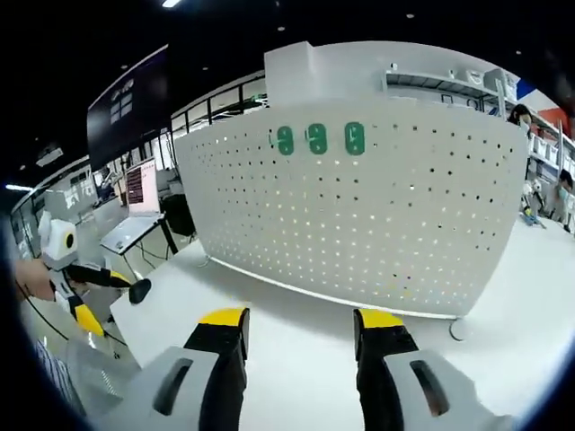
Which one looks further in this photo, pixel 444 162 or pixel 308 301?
pixel 308 301

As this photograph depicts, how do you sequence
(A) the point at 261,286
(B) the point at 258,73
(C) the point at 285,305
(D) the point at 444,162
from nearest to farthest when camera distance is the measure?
(D) the point at 444,162
(C) the point at 285,305
(A) the point at 261,286
(B) the point at 258,73

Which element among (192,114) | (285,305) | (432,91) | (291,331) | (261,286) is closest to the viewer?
(291,331)

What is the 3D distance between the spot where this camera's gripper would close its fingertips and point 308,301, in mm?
279

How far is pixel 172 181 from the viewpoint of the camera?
2.522 metres

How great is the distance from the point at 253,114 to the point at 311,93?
99.90 inches

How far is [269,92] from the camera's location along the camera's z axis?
2.370 meters

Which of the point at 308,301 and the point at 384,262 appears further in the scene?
the point at 308,301

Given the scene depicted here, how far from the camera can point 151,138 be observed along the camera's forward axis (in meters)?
0.463

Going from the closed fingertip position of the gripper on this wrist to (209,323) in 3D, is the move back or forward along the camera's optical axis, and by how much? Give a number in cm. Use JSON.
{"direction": "back", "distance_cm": 5.0}

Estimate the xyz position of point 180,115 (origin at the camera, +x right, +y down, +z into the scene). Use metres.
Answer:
(-3.612, -3.213, 4.291)

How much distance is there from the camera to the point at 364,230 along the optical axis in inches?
10.74

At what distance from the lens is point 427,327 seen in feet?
0.861

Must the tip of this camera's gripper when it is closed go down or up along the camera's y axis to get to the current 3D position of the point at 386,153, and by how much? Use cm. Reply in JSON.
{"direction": "up", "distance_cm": 14.1}

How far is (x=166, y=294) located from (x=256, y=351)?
31.2cm

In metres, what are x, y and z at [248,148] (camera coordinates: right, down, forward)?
(-0.087, -0.125, 0.303)

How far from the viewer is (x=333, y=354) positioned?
0.261 metres

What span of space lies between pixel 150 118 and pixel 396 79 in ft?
7.639

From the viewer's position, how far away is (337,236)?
29.9cm

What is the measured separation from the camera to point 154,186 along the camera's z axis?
0.585m

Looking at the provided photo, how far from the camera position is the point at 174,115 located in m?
4.293

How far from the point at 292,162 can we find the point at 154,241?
299.9 centimetres

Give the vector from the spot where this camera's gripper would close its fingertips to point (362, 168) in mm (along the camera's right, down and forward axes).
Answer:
(73, -125, 107)

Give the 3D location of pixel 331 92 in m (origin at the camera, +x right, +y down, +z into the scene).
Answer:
(0.446, -1.789, 2.175)

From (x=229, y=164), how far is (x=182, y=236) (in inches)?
103.25

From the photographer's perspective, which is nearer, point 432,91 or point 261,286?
point 261,286

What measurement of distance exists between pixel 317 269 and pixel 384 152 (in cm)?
24.0
